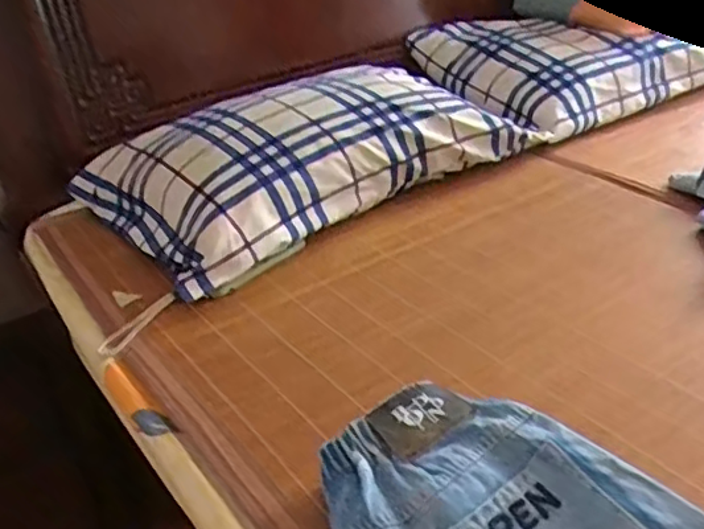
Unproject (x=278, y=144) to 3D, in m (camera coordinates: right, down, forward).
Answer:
(-0.101, -0.163, 1.007)

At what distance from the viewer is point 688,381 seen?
2.381 ft

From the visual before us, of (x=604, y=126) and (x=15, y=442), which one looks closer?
(x=15, y=442)

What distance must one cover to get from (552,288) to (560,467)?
0.327 m

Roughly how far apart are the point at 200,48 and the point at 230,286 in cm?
73.9

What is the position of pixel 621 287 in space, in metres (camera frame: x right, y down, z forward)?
(0.318, 0.027, 0.873)

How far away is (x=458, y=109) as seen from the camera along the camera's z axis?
113.0cm

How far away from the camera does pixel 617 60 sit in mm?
1297

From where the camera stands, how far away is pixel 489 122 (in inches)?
44.64

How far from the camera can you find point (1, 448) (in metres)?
1.038

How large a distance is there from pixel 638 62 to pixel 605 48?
64 mm

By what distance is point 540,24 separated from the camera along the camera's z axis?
4.641ft

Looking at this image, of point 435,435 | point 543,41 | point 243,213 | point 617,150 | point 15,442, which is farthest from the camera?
point 543,41

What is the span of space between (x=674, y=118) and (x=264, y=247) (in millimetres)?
830

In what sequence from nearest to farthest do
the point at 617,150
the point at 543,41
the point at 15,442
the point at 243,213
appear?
1. the point at 243,213
2. the point at 15,442
3. the point at 617,150
4. the point at 543,41

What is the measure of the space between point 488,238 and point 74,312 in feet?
1.835

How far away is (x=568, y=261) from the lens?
0.931 meters

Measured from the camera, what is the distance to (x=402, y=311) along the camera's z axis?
86.0 cm

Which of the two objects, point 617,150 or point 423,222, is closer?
point 423,222

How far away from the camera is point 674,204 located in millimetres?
1013

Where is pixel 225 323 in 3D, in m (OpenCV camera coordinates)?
(-0.150, 0.070, 0.876)

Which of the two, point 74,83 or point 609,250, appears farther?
point 74,83

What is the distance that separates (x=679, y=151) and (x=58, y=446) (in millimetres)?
1053
